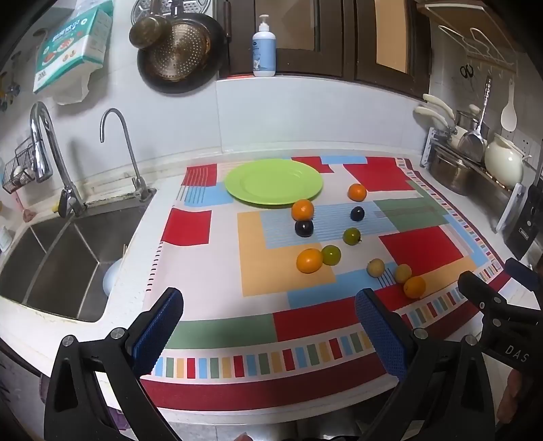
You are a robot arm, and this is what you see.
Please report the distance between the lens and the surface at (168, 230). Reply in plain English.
That's 33.7 cm.

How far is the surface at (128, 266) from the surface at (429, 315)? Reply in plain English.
Somewhere around 46.8 cm.

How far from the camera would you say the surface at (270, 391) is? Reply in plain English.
About 16.4 cm.

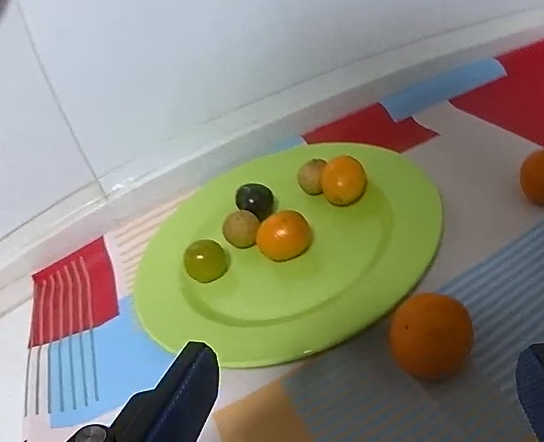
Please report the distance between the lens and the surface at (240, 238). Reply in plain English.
That's 30.7 cm.

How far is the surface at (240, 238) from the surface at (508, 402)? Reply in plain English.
Somewhere around 20.2 cm.

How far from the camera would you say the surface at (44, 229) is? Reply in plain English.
About 38.1 cm.

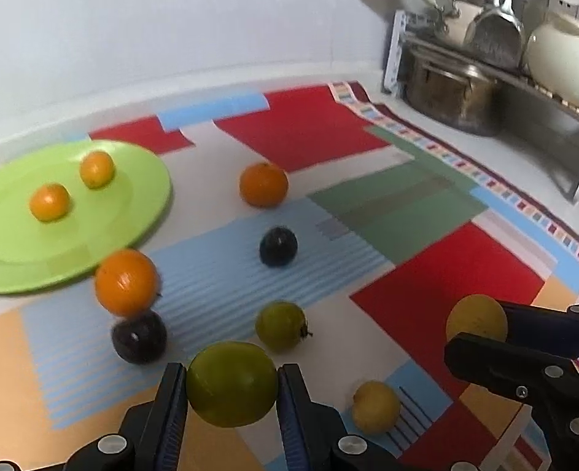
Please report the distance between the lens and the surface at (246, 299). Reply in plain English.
That's 23.8 cm.

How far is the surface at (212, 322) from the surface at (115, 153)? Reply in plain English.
Somewhere around 22.2 cm.

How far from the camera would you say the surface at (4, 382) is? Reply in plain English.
About 16.0 cm.

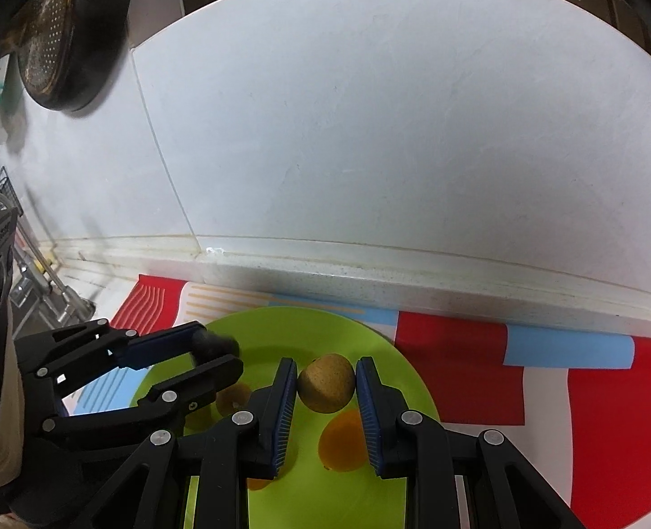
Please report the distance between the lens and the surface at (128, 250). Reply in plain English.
That's 28.4 cm.

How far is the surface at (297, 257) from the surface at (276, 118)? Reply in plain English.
Somewhere around 10.8 cm.

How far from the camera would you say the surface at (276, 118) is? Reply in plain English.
About 14.9 cm.

